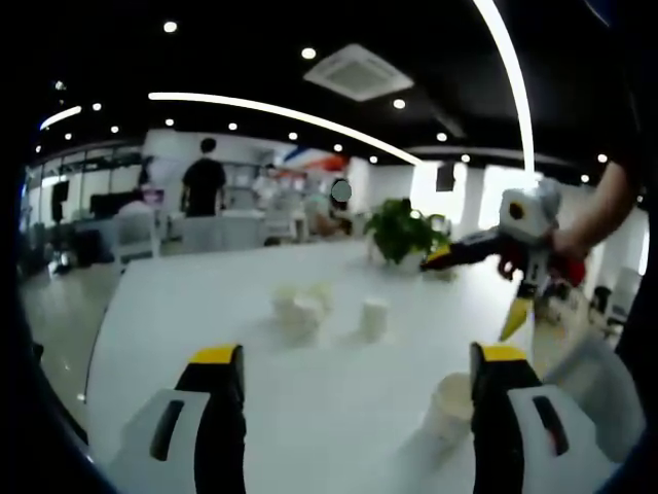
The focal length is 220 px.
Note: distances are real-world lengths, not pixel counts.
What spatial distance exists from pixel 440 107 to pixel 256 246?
3.600 metres

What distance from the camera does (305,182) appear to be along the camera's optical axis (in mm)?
5413

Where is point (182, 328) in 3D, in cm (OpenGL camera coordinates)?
(-36.5, -16.3, -34.7)

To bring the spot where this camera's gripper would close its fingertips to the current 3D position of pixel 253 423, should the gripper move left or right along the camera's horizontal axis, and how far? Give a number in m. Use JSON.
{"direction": "left", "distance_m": 0.127}

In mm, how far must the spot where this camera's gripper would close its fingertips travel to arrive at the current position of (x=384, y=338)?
364

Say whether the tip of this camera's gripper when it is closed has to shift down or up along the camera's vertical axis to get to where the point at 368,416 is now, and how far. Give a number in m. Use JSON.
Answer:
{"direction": "down", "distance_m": 0.179}

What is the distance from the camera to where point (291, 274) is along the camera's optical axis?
0.779 meters

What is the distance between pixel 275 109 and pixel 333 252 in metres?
3.161

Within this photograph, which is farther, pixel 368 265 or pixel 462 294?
pixel 368 265

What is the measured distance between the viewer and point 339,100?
3257 millimetres

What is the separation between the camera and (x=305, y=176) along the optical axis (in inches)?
213.17

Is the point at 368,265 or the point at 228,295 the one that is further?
the point at 368,265

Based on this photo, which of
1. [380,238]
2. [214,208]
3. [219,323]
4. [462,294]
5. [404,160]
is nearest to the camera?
[219,323]

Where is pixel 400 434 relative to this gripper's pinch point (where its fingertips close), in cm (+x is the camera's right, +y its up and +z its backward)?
(6.8, -19.2, -8.8)

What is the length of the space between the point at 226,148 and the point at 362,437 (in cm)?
540.5

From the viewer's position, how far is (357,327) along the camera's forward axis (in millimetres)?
485

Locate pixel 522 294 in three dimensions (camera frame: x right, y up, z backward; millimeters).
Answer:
(179, -44, -175)

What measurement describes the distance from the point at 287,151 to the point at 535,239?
18.915ft

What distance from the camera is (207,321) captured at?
39.9 centimetres

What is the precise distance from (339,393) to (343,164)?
21.184 feet

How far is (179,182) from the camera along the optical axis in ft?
11.116

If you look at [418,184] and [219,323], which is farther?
[418,184]

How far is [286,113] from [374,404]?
13.158 ft

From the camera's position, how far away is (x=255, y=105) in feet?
8.761

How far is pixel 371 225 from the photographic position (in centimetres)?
92.8

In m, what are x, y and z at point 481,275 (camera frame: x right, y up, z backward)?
(0.697, -0.119, -1.024)

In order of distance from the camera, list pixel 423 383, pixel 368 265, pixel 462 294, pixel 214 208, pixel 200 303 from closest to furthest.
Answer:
pixel 423 383 → pixel 200 303 → pixel 462 294 → pixel 368 265 → pixel 214 208
